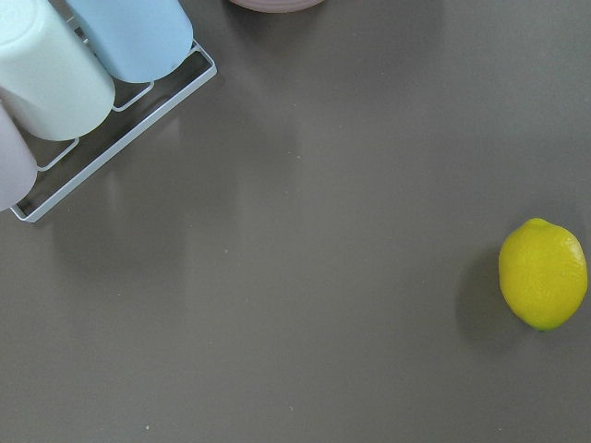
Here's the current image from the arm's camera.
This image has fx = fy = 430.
Input: Checking: how far is the surface at 61,333 from the cup rack located at 132,135?
Output: 7.5 inches
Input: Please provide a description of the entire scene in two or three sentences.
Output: A plain grey-brown surface is seen from above, with a yellow lemon resting on the right side. In the upper left, pastel-coloured cups are held on a light-coloured rack, and the edge of a pinkish object is visible at the top.
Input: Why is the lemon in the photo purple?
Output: The lemon is not purple; it is yellow.
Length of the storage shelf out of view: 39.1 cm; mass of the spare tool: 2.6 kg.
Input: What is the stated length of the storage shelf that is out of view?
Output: The stated length of the storage shelf is 39.1 cm.
Input: What's the z-distance of the cup rack located at 132,135 from the camera?
Output: 15.8 inches
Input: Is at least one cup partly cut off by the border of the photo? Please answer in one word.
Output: Yes
Input: What distance is the surface at 524,378 from the camera at?
Output: 14.9 inches
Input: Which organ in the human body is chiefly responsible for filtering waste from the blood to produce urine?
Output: The kidney
